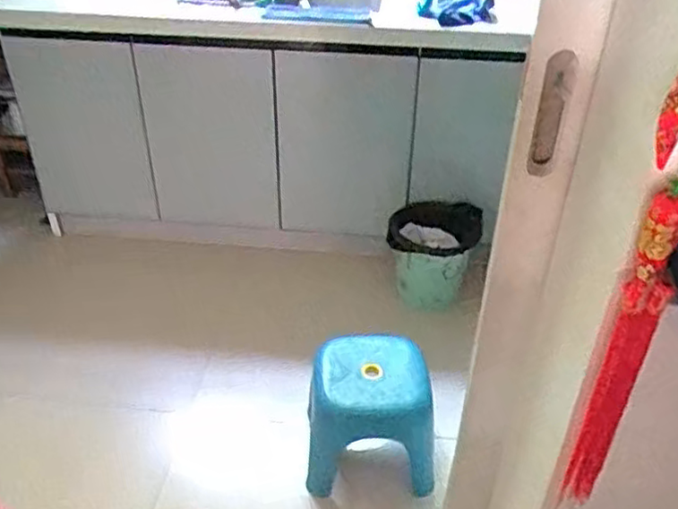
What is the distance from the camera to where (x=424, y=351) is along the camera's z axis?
6.368 feet

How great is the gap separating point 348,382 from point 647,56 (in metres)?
0.906

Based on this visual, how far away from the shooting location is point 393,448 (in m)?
1.413

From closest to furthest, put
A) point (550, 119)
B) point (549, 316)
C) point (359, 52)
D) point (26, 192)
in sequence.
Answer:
1. point (550, 119)
2. point (549, 316)
3. point (359, 52)
4. point (26, 192)

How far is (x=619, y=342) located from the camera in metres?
0.678

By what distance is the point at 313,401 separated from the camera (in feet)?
4.812

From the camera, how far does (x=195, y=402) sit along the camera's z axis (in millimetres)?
1778

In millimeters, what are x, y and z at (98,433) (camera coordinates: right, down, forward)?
(-660, 491, 1839)

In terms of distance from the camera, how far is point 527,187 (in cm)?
89.3

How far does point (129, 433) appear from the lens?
1.818 metres

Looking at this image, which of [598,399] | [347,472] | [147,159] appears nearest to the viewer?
[598,399]

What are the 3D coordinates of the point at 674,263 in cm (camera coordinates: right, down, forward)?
(30.9, 0.8, 61.7)

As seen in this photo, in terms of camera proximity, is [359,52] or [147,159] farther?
[147,159]

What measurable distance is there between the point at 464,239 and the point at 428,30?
560 mm

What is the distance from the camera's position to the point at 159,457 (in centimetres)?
180.5

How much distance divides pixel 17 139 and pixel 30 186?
16.7cm

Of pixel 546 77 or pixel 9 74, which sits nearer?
pixel 546 77

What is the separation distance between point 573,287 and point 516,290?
10.1 cm

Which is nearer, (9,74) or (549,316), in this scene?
(549,316)

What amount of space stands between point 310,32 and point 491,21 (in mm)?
456

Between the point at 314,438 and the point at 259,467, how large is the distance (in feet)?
1.401

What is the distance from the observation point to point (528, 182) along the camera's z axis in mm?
890

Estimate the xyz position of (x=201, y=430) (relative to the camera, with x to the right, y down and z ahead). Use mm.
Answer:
(-369, 471, 1791)
